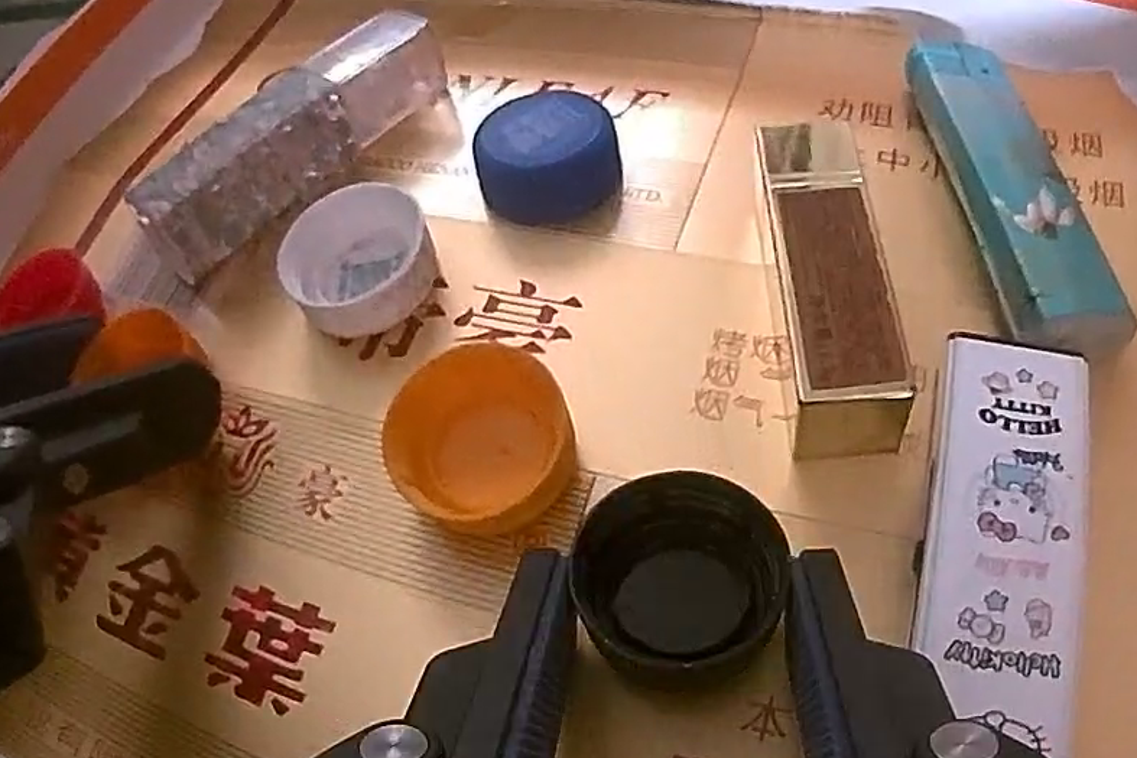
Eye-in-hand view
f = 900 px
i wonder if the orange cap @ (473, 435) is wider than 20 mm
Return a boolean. true
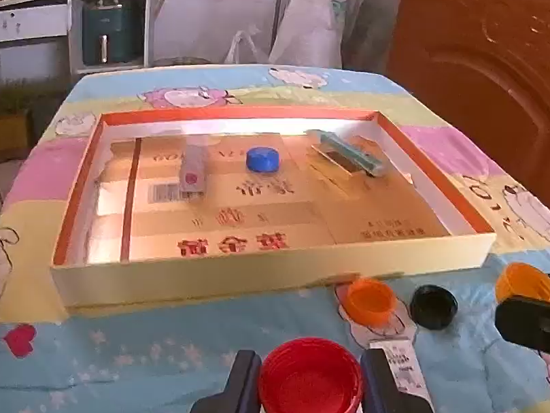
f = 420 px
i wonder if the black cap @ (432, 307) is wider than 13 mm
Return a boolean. true
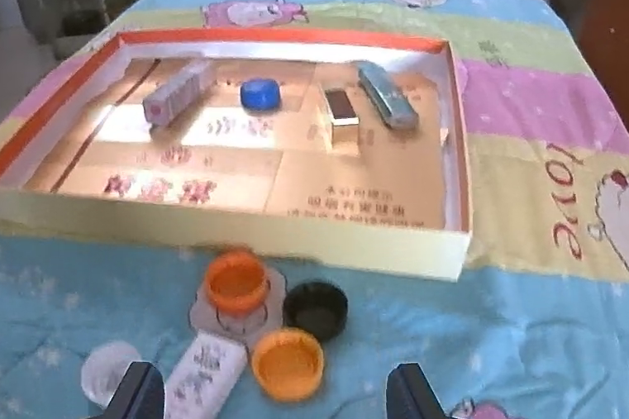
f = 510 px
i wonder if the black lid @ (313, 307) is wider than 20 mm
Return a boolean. true
